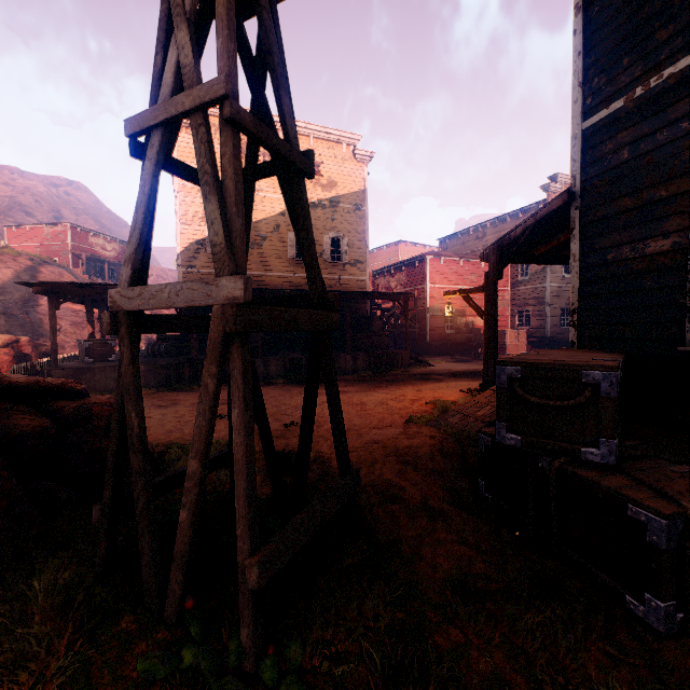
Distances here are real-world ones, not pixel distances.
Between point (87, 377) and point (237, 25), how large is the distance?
39.7 feet

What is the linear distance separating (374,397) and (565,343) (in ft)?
73.6

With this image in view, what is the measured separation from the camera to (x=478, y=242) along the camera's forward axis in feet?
102

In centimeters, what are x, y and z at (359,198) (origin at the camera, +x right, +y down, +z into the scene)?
(84, -838, 1980)

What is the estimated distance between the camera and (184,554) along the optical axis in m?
2.42

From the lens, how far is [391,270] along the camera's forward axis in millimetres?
28234

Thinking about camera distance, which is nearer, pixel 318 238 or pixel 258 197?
pixel 258 197

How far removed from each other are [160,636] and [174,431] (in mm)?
5375

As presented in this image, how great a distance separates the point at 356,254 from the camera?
19.8 metres

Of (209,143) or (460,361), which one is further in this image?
(460,361)

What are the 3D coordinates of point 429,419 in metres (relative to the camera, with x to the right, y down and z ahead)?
(1.72, 1.52, 7.01)

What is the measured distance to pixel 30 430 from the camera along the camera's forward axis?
388 cm

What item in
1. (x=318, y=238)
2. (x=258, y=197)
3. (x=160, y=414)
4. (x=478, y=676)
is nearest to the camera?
(x=478, y=676)

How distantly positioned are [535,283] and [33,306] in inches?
1402

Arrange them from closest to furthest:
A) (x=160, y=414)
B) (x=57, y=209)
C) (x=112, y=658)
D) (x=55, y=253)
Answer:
(x=112, y=658) → (x=160, y=414) → (x=55, y=253) → (x=57, y=209)

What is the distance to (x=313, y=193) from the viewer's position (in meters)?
18.7

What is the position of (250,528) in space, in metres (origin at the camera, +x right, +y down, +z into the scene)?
(-0.61, 1.19, 2.23)

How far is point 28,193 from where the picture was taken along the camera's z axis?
221ft

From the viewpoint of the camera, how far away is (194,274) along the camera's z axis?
1647cm

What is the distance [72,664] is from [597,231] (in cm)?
711

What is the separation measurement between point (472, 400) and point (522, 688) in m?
5.04

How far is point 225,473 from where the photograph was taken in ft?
16.1
